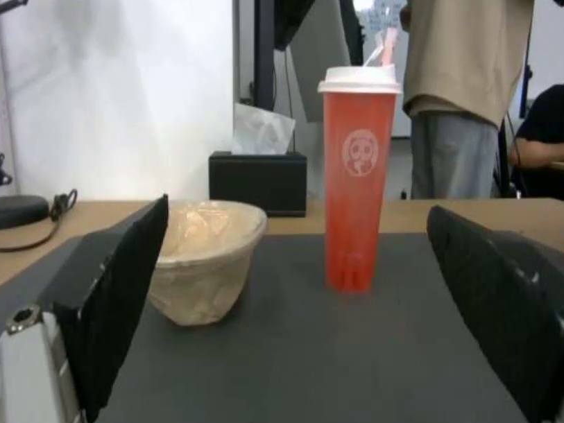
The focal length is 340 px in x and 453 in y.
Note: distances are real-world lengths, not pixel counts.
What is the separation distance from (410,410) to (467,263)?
0.17 m

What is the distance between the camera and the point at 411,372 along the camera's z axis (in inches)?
10.83

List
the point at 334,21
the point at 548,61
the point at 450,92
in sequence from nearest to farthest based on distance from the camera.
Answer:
the point at 450,92
the point at 334,21
the point at 548,61

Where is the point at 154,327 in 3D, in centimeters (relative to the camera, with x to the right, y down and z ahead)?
(-12.6, 8.6, 32.3)

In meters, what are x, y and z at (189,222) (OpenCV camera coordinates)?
(-0.119, 0.011, 0.429)

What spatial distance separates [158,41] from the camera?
30.74 inches

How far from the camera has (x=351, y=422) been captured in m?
0.23

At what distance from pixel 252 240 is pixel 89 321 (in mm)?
227

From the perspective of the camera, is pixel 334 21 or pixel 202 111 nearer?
pixel 202 111

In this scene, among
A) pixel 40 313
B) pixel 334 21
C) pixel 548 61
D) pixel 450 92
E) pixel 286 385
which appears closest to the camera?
pixel 40 313

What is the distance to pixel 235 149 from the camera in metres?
0.72

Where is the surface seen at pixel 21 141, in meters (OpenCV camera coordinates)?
(-0.634, -0.129, 0.787)

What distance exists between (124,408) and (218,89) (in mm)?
661

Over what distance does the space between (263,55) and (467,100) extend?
681 millimetres

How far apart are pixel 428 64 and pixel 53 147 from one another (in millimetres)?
1146

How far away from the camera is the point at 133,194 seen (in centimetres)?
82.4

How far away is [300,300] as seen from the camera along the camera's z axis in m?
0.38

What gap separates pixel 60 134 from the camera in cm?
79.2

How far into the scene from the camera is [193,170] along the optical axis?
0.83 meters

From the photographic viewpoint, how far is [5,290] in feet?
1.24

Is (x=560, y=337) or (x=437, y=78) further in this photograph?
(x=437, y=78)

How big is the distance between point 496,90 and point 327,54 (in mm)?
877

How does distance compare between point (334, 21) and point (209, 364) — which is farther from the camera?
point (334, 21)
